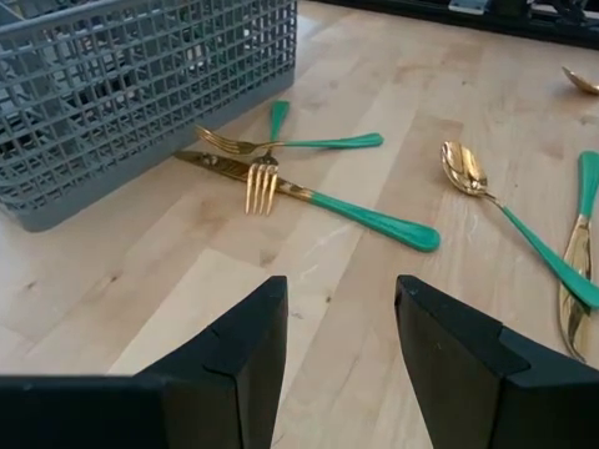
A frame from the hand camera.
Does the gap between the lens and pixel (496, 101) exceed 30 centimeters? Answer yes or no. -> yes
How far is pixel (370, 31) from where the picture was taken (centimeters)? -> 56.5
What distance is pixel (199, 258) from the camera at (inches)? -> 10.7
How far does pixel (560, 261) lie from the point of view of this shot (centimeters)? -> 26.8
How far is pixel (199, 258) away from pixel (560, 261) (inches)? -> 9.6
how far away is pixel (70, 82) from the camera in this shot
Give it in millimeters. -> 258
